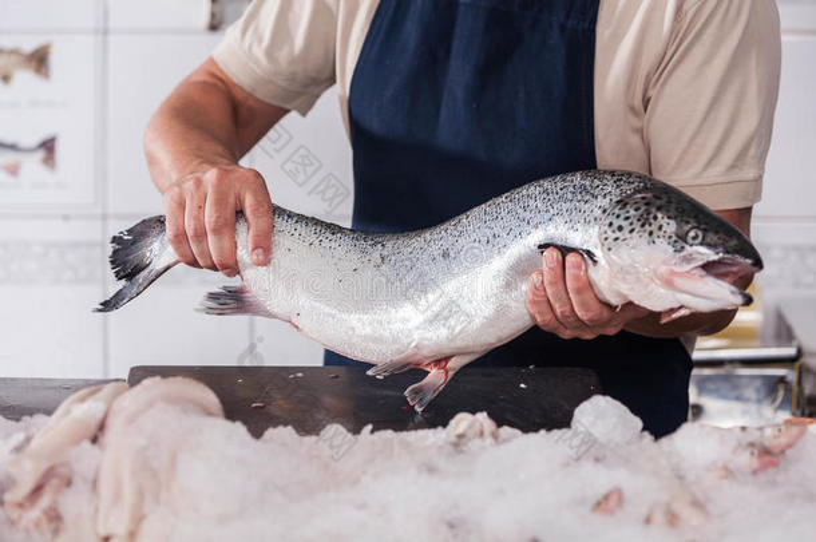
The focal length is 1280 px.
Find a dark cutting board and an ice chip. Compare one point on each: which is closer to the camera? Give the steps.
Dark cutting board: at (384, 398), depth ≈ 137.6 cm
Ice chip: at (606, 420), depth ≈ 112.0 cm
Depths: 112.0 < 137.6
Closer to the camera: ice chip
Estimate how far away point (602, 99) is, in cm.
153.2
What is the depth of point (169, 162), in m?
1.57
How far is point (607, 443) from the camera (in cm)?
110.2
